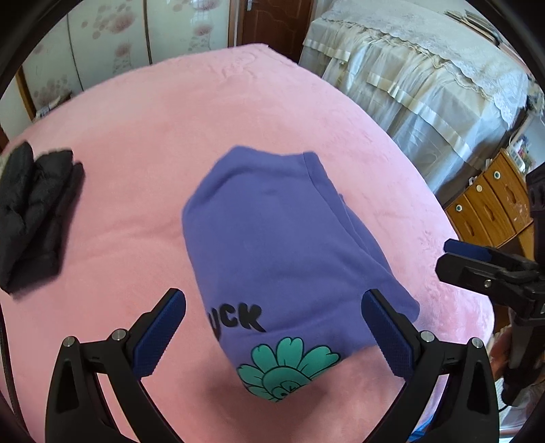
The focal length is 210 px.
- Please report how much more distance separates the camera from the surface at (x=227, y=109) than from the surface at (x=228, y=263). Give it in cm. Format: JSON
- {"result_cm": 23.9}
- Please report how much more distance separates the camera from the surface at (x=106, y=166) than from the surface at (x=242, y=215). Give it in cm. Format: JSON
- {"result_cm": 10.3}
